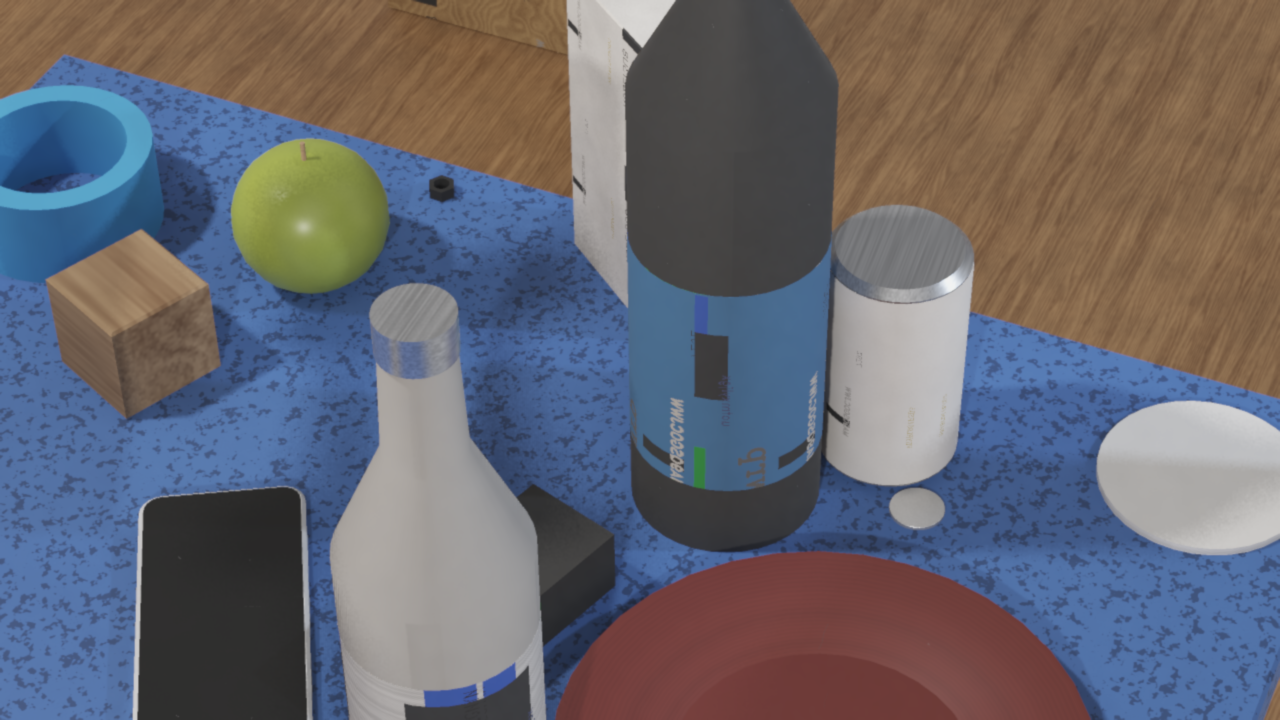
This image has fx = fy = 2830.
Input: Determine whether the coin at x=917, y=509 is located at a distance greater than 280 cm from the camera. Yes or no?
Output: no
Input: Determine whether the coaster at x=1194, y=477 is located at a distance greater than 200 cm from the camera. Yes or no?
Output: no
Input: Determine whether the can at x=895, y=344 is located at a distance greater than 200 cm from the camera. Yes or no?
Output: no
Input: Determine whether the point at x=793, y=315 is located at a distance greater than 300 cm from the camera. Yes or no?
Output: no
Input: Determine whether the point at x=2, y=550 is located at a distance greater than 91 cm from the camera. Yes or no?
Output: yes
